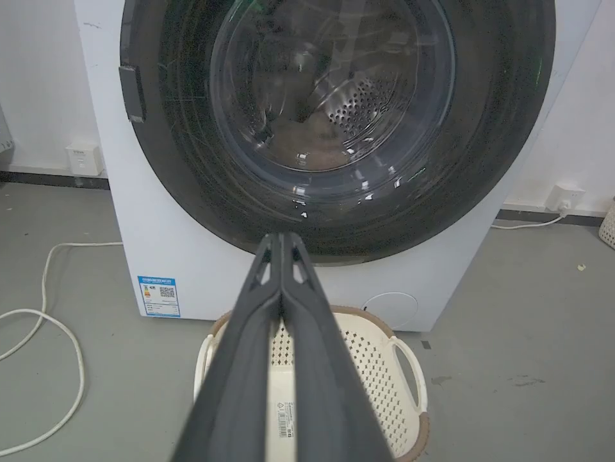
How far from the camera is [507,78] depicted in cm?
36.3

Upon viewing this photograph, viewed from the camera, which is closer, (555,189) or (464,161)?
(464,161)

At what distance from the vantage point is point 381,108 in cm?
45.1

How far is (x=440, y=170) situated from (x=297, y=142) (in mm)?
206

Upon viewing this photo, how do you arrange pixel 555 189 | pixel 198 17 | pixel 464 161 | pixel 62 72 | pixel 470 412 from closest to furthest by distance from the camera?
pixel 198 17 < pixel 464 161 < pixel 470 412 < pixel 62 72 < pixel 555 189

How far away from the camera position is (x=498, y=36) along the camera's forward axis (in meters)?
0.342

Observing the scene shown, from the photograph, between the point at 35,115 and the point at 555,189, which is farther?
the point at 555,189

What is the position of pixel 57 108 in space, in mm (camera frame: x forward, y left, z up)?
(903, 787, 387)

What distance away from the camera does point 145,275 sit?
1.838 feet

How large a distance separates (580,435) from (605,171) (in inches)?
38.76

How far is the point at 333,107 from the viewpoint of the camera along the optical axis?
451 mm

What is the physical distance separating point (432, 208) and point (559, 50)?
246 mm

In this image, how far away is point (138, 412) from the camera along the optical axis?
507 mm

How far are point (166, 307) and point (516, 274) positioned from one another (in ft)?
3.150

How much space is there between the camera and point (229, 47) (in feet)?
1.243

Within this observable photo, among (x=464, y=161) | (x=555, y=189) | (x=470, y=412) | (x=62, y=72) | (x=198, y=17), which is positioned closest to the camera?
(x=198, y=17)

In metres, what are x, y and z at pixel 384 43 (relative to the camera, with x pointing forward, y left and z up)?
(0.399, -0.098, 0.240)

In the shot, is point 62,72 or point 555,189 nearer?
point 62,72

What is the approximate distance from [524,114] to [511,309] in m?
0.632

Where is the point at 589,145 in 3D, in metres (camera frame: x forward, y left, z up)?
(1.076, -0.957, 0.288)

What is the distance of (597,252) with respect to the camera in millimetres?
1102

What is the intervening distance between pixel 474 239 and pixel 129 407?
65.6 centimetres

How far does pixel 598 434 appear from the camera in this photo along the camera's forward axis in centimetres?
58.9
